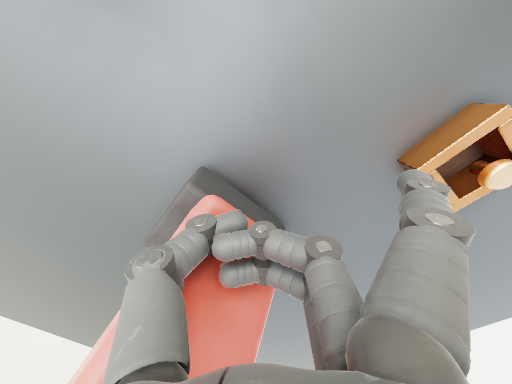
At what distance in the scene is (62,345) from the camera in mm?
1191

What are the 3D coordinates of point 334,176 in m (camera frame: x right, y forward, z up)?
(0.086, 0.199, 0.017)

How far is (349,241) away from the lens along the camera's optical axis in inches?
9.50

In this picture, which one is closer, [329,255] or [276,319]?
[329,255]

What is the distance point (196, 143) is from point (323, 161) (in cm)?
13.4

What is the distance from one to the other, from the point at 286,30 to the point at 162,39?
10.1 cm

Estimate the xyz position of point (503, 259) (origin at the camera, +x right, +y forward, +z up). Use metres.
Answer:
(0.330, 0.243, -0.090)

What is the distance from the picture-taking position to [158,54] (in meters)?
0.15

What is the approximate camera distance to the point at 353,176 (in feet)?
0.65

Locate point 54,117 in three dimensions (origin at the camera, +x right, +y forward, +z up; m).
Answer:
(-0.204, 0.184, 0.075)

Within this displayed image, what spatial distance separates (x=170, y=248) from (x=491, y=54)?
272 mm

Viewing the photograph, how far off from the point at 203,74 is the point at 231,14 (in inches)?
1.87

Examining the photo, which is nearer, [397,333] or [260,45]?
[397,333]

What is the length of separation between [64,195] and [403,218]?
0.34 m

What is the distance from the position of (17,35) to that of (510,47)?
1.308 ft

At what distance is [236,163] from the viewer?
0.20 meters

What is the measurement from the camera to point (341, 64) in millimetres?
151

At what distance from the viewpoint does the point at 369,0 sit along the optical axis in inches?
5.22

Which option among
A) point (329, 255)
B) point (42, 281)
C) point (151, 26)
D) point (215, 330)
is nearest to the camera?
point (329, 255)

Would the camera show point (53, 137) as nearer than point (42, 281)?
Yes

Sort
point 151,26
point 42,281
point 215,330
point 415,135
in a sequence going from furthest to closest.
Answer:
1. point 42,281
2. point 415,135
3. point 151,26
4. point 215,330

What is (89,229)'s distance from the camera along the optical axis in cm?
25.4

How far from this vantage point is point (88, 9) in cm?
14.3
